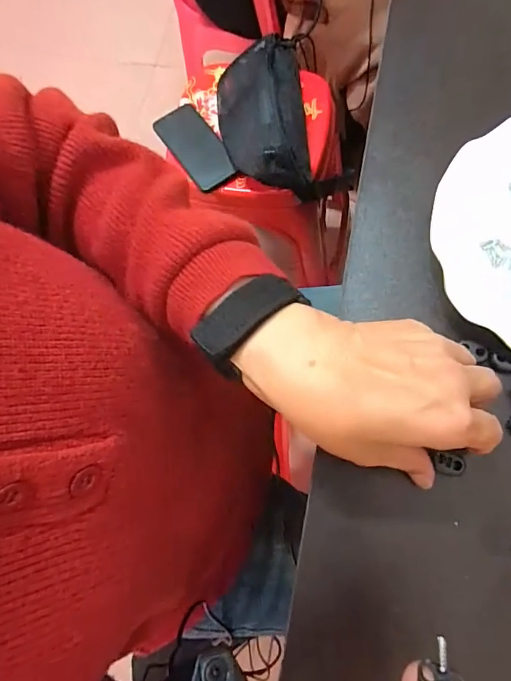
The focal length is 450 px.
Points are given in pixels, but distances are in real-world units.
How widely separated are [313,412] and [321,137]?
65.5 centimetres

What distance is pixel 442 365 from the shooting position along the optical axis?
7.96 inches

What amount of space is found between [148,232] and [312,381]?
115 millimetres

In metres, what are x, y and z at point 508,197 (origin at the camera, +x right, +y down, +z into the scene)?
(0.185, -0.104, 0.302)

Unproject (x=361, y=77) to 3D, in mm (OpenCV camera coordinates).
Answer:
(223, -525, 871)

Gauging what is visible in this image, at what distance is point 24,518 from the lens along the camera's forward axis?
165 mm

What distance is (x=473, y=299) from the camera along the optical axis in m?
0.276

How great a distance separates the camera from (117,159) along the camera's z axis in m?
0.261

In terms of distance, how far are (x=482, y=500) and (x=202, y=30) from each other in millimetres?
1065

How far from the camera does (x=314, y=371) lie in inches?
7.91

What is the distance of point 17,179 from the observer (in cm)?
23.7

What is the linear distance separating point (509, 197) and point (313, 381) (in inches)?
8.79

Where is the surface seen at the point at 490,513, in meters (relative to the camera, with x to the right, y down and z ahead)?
(0.147, 0.106, 0.259)

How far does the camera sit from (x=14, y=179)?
235mm

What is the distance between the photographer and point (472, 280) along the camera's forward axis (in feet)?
0.927

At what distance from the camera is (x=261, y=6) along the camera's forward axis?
83.1 cm
